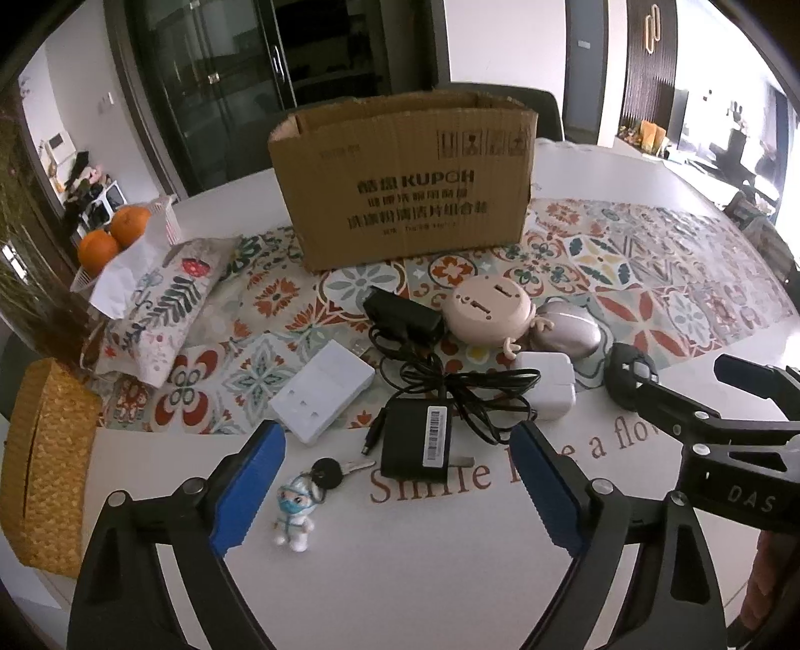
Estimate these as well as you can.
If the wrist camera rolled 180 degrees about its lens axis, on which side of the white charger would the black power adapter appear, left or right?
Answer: right
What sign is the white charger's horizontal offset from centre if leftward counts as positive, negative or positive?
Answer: negative
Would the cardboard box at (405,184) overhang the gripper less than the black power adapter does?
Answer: no
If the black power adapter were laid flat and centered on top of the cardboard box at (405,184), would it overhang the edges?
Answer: no
